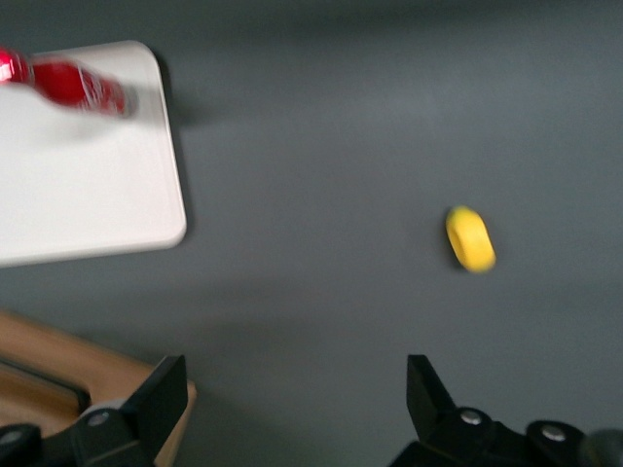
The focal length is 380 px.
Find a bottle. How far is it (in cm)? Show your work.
Pixel: (63, 82)
Edge pixels: (58, 104), (72, 62)
Size in the image = √((72 - 58)² + (104 - 62)²) = 44 px
Real size ≈ 4.9 cm
Distance = focal length · real size / size in the image = 380 · 4.9 / 44 = 42.3 cm
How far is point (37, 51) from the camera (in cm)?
49.9
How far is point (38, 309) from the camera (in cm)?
55.9
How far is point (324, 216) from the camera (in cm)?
52.5
